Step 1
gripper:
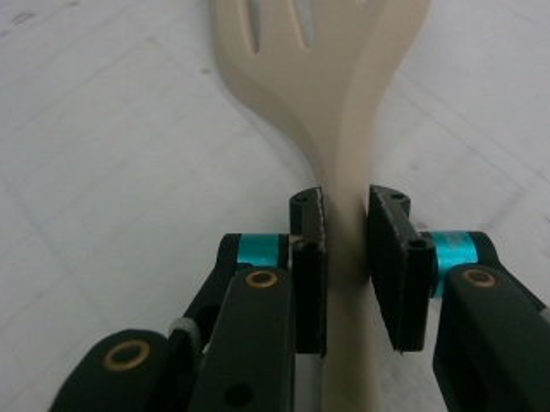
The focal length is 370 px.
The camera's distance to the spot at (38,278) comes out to 120mm.
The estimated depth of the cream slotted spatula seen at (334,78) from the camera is 109mm.
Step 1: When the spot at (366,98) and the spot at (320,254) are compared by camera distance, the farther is the spot at (366,98).
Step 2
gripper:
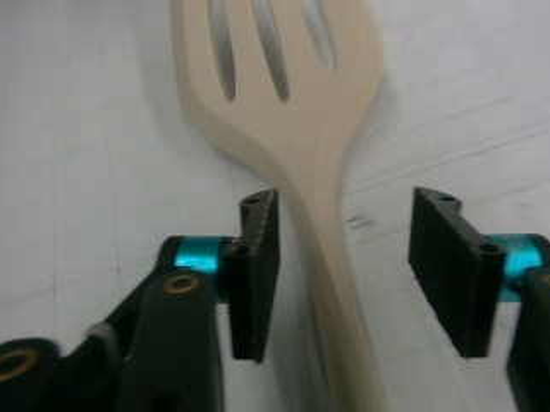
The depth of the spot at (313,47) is 124mm.
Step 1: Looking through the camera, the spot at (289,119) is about 110mm away.
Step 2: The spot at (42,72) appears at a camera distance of 192mm.
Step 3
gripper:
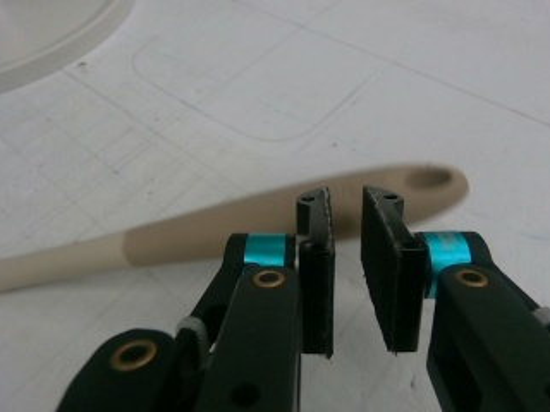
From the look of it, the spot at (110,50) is 262mm from the camera.
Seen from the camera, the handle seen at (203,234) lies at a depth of 161mm.
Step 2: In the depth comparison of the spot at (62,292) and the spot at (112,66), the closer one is the spot at (62,292).
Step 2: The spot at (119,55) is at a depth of 190mm.
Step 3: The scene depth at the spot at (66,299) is 158mm.
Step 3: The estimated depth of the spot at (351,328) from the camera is 136mm.
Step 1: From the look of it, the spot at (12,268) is 122mm from the camera.
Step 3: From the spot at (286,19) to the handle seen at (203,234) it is 179mm.
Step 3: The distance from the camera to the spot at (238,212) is 166mm.
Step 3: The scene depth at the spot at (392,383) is 124mm.
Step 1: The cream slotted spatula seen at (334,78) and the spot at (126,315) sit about 92mm from each other.
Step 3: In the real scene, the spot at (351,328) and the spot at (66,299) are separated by 114mm, point to point.
